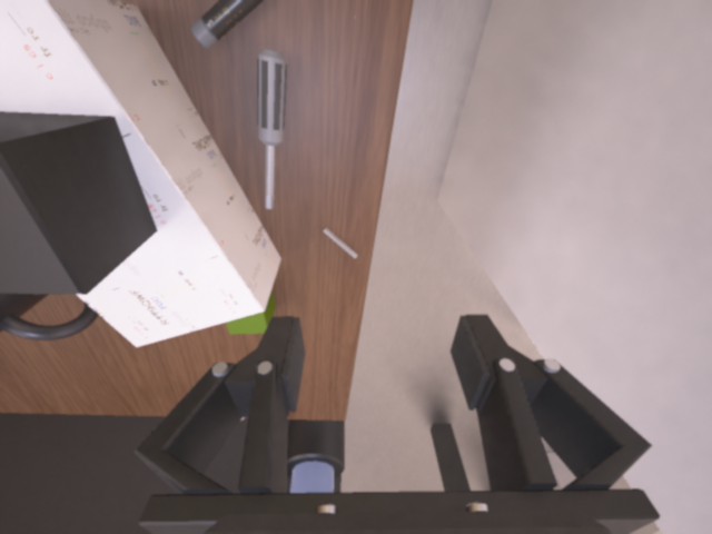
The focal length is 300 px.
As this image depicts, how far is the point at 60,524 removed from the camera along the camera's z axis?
1.405 feet

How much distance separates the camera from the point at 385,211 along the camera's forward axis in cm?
115.2

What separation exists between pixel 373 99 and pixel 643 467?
512mm

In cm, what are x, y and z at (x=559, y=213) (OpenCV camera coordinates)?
(35.5, -9.4, 51.7)

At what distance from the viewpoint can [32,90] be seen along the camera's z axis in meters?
0.118

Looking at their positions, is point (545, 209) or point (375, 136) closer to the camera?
point (375, 136)

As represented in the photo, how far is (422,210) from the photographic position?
45.45 inches

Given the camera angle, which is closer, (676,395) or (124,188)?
(124,188)

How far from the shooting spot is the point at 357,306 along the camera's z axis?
10.80 inches

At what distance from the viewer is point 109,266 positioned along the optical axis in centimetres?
12.2

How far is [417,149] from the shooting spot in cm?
102.4

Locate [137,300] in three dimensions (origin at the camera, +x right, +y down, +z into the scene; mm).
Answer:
(-134, 21, 181)

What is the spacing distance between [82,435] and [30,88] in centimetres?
65.6

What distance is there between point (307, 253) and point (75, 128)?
6.00 inches

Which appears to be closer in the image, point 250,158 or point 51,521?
point 250,158

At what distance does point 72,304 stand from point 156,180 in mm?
211

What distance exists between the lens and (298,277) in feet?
0.831

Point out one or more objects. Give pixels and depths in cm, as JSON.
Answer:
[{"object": "box", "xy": [169, 158], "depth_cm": 14.3}, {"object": "cube", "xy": [66, 203], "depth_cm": 10.2}, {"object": "screwdriver", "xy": [270, 111], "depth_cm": 16.8}]
